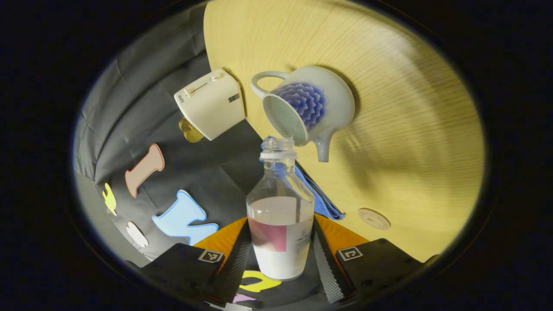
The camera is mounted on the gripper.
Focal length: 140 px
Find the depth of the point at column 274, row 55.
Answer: 14.6 centimeters
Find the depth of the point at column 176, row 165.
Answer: 42.9 centimeters
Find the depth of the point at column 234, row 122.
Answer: 41.6 centimeters
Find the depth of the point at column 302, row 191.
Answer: 10.4 centimeters
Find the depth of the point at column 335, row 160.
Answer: 22.4 centimeters
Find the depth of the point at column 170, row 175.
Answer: 41.8 centimeters
